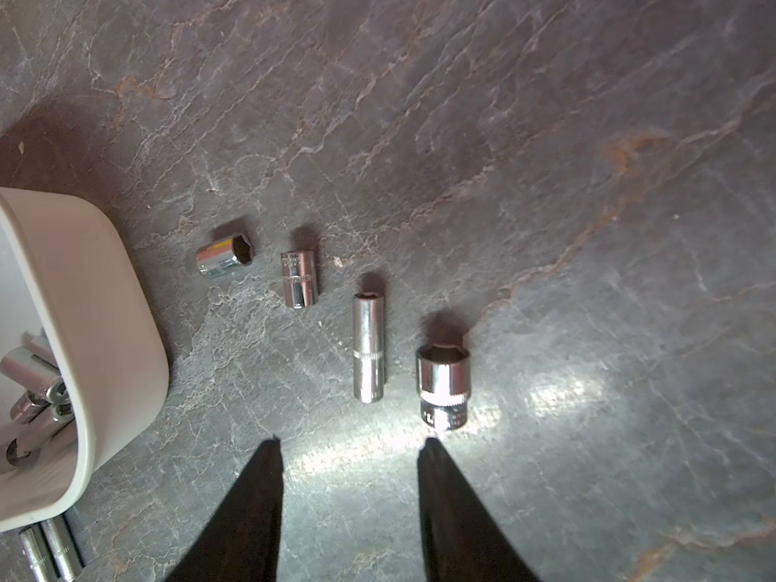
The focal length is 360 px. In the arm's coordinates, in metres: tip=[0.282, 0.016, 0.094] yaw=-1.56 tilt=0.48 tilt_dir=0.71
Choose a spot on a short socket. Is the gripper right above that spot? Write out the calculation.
Short socket: pixel (444, 372)
Where the gripper would land: (403, 352)
Offset right in the picture: about 0.021 m
Offset up in the picture: about 0.002 m
Picture right, in the arm's axes = (cos(yaw), sin(yaw)) = (cos(-1.56), sin(-1.56)) = (0.011, -1.000)
Picture up, in the arm's axes = (-sin(yaw), cos(yaw)) = (1.000, 0.011)
Move = offset right * picture right + offset up * picture up = 0.021 * (0.011, -1.000) + 0.002 * (1.000, 0.011) = (0.002, -0.021) m
Target = tip + move = (0.282, 0.016) + (0.002, -0.021) = (0.284, -0.005) m
Length of the move = sqrt(0.002^2 + (-0.021)^2) = 0.021 m
Lined up (within 0.02 m)? 0.021 >= 0.02, so no
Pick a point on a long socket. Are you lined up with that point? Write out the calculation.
Long socket: pixel (367, 304)
Where the gripper would land: (403, 352)
Offset right in the picture: about -0.015 m
Offset up in the picture: about 0.025 m
Picture right, in the arm's axes = (cos(yaw), sin(yaw)) = (cos(-1.56), sin(-1.56)) = (0.011, -1.000)
Picture up, in the arm's axes = (-sin(yaw), cos(yaw)) = (1.000, 0.011)
Move = offset right * picture right + offset up * picture up = -0.015 * (0.011, -1.000) + 0.025 * (1.000, 0.011) = (0.025, 0.015) m
Target = tip + move = (0.282, 0.016) + (0.025, 0.015) = (0.307, 0.031) m
Length of the move = sqrt(0.025^2 + 0.015^2) = 0.029 m
Lined up (within 0.02 m)? 0.029 >= 0.02, so no
